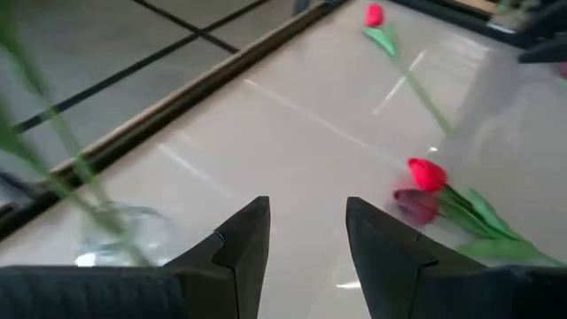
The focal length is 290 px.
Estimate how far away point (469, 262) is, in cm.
6.2
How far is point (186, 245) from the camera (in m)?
0.289
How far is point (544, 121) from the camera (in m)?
0.435
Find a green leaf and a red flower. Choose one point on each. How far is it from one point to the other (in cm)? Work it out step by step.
Green leaf: at (502, 248), depth ≈ 29.4 cm
Red flower: at (428, 174), depth ≈ 31.9 cm
Difference in the image plane ≈ 10.0 cm
Depth difference = 31.9 − 29.4 = 2.5 cm
Total distance = √(difference in the image plane² + depth difference²) = √(10.0² + 2.5²) = 10.3 cm
